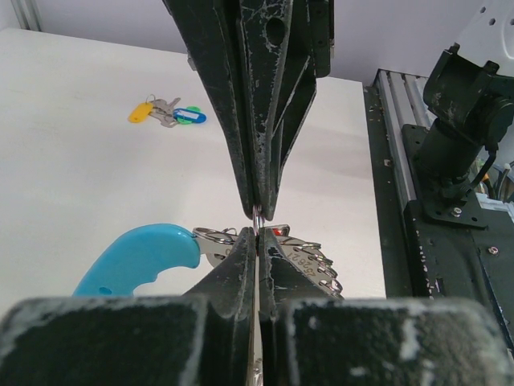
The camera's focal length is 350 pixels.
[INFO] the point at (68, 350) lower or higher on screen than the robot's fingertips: lower
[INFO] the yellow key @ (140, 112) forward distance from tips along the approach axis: 32.5 centimeters
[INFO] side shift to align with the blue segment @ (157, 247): 4.5 centimeters left
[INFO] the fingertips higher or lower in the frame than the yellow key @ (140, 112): lower
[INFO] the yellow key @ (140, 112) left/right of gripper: left
